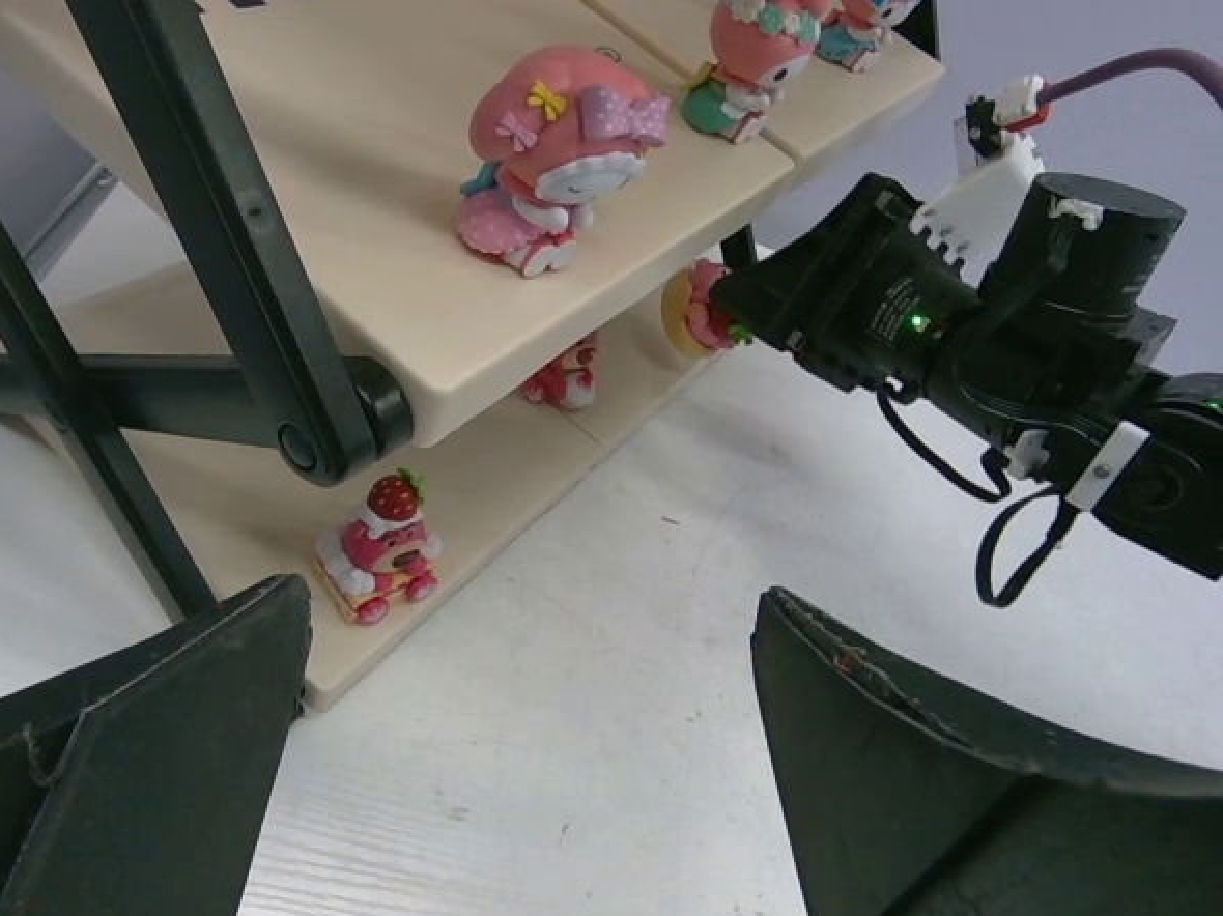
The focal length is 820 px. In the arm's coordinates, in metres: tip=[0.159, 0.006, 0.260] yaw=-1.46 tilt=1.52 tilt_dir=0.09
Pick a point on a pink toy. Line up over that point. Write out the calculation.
Pink toy: pixel (562, 133)
Spot straight below the gripper: (329, 876)
Error right in the picture ≈ -0.009 m (measured in the arm's xy plane; from this camera angle, the point appears right of the landing spot)
Error up in the picture ≈ 0.095 m
Picture right, in the arm's axes = (cos(yaw), sin(yaw)) = (cos(-1.46), sin(-1.46)) = (0.111, -0.994)
Picture up, in the arm's axes = (-sin(yaw), cos(yaw)) = (0.994, 0.111)
Move = error right · picture right + error up · picture up = -0.009 · (0.111, -0.994) + 0.095 · (0.994, 0.111) = (0.093, 0.019) m
Target = tip + move = (0.159, 0.006) + (0.093, 0.019) = (0.252, 0.025) m
Distance to move = √(0.093² + 0.019²) = 0.095 m
Lined up before the move (within 0.02 m)? 0.095 ≥ 0.02, so no
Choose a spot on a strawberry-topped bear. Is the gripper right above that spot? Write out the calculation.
Strawberry-topped bear: pixel (382, 554)
Spot straight below the gripper: (329, 876)
Error right in the picture ≈ -0.007 m (measured in the arm's xy plane; from this camera angle, the point appears right of the landing spot)
Error up in the picture ≈ 0.117 m
Picture right, in the arm's axes = (cos(yaw), sin(yaw)) = (cos(-1.46), sin(-1.46)) = (0.111, -0.994)
Picture up, in the arm's axes = (-sin(yaw), cos(yaw)) = (0.994, 0.111)
Move = error right · picture right + error up · picture up = -0.007 · (0.111, -0.994) + 0.117 · (0.994, 0.111) = (0.116, 0.020) m
Target = tip + move = (0.159, 0.006) + (0.116, 0.020) = (0.275, 0.026) m
Distance to move = √(0.116² + 0.020²) = 0.118 m
Lined up (within 0.02 m)? 0.118 ≥ 0.02, so no
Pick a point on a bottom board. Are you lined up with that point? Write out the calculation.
Bottom board: pixel (249, 519)
Spot straight below the gripper: (329, 876)
Error right in the picture ≈ -0.066 m
Error up in the picture ≈ 0.144 m
Picture right, in the arm's axes = (cos(yaw), sin(yaw)) = (cos(-1.46), sin(-1.46)) = (0.111, -0.994)
Picture up, in the arm's axes = (-sin(yaw), cos(yaw)) = (0.994, 0.111)
Move = error right · picture right + error up · picture up = -0.066 · (0.111, -0.994) + 0.144 · (0.994, 0.111) = (0.136, 0.082) m
Target = tip + move = (0.159, 0.006) + (0.136, 0.082) = (0.295, 0.088) m
Distance to move = √(0.136² + 0.082²) = 0.159 m
Lined up (within 0.02 m)? 0.159 ≥ 0.02, so no
